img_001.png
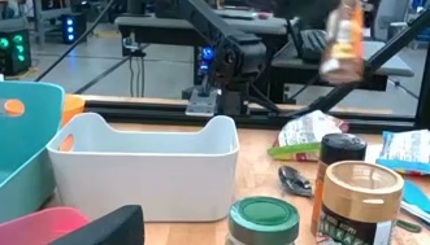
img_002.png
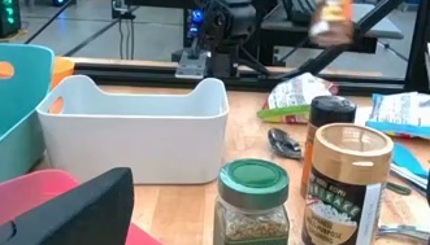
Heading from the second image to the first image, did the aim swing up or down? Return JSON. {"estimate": "up"}
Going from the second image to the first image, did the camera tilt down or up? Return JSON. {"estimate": "up"}
